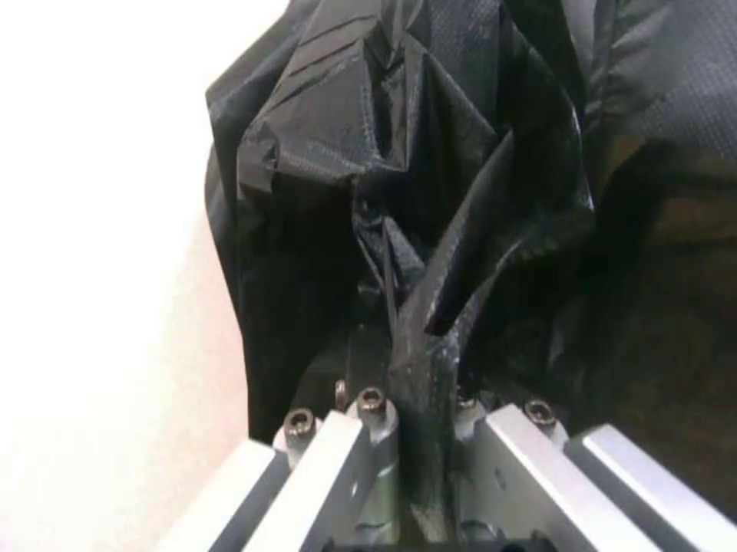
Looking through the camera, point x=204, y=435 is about 0.25 metres away.
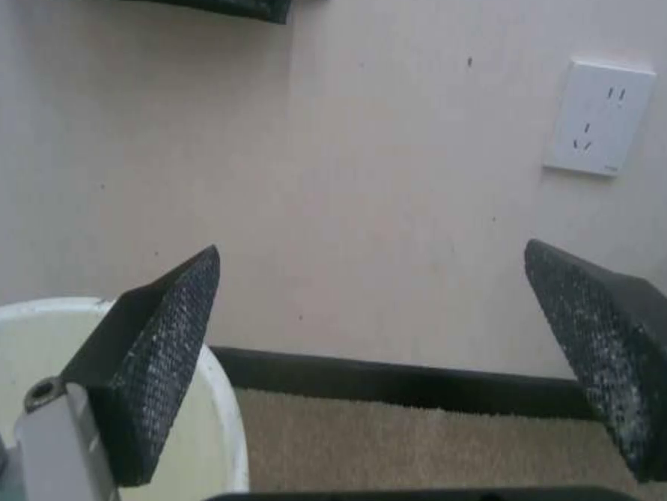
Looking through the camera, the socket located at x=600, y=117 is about 0.38 metres away.
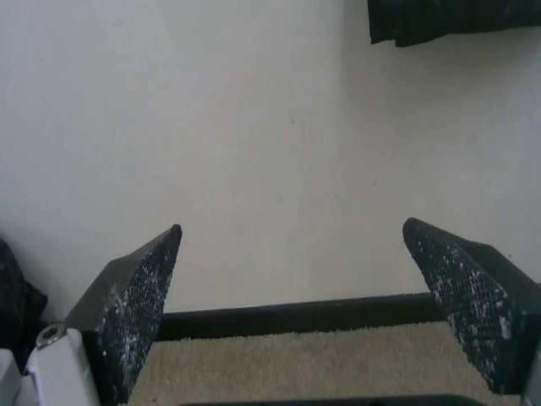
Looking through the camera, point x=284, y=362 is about 0.52 metres away.
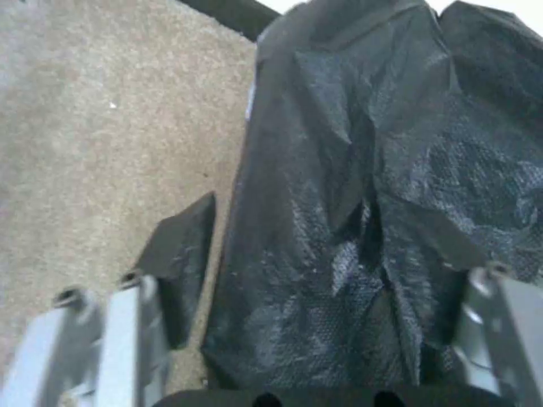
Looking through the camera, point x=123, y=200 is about 0.37 metres away.
